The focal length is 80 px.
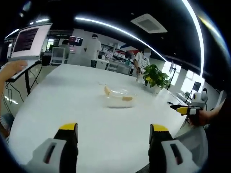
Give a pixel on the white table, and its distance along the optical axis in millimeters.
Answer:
(72, 104), 291 millimeters

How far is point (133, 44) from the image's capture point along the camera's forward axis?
513.6 centimetres

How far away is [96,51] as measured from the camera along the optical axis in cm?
226.8

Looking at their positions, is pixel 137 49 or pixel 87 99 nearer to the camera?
pixel 87 99

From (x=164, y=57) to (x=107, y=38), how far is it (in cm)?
456.4

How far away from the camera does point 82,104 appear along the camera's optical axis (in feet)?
1.056

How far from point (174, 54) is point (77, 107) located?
234.96 inches

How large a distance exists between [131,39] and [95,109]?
573.7 centimetres

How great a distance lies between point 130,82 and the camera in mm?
974

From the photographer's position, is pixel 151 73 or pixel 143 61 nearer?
pixel 151 73

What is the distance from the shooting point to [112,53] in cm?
428.0

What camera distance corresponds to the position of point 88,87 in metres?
0.482

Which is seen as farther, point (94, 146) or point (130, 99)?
point (130, 99)

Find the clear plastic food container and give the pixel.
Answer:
(119, 98)

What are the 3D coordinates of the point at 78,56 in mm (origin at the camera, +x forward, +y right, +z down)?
(1166, -640, -593)

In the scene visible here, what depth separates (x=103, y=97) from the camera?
1.429 ft

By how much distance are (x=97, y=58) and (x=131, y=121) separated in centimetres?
294.6

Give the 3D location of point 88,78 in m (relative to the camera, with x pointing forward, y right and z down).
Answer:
(0.619, -0.218, -0.088)

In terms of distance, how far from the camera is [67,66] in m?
0.779
